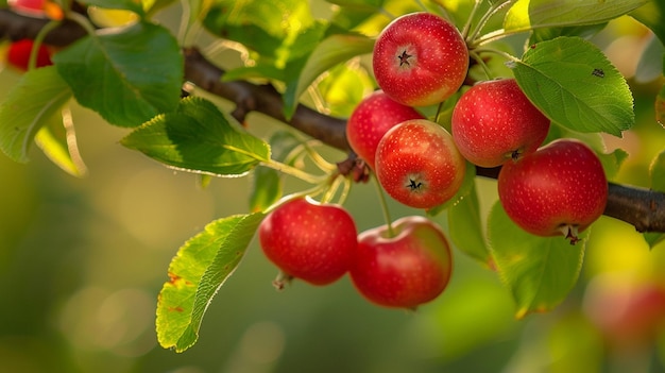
How far away does the red apple at pixel (555, 189) sit from the point where this was shot? 14.6 inches
Which lies at the greater depth: the leaf with brown spot at pixel (201, 277) or the apple stem at pixel (385, 208)? the apple stem
What distance is the sunlit leaf at pixel (199, 140) from the camera at? 15.8 inches
